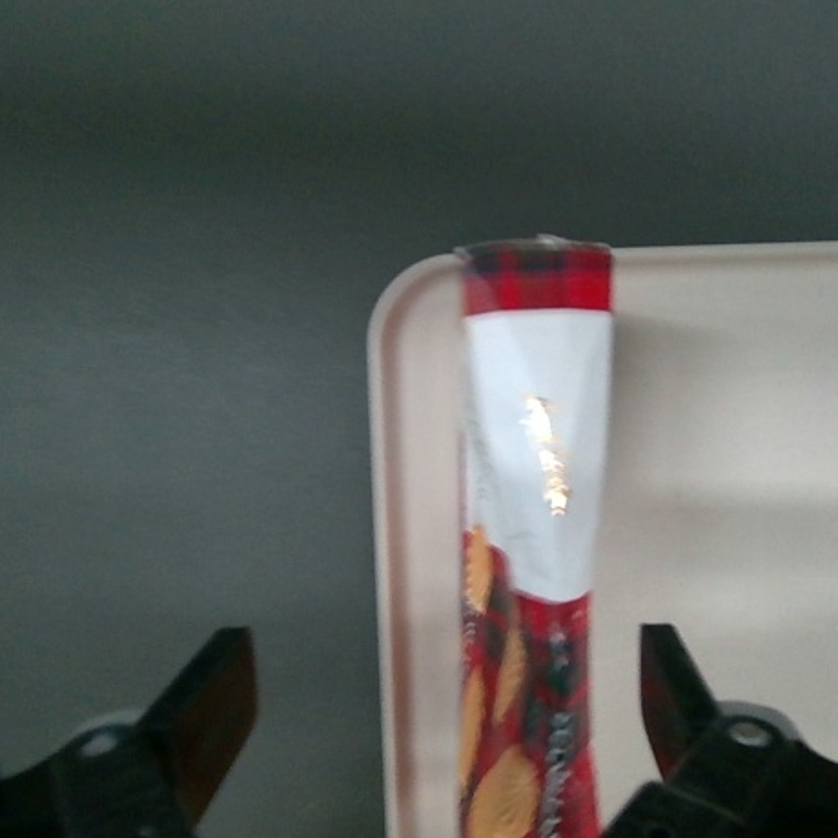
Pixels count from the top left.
Query: Find the cookie box and give the pixel. It may not be in the frame, in which case answer "can't see it".
Result: x=534, y=567
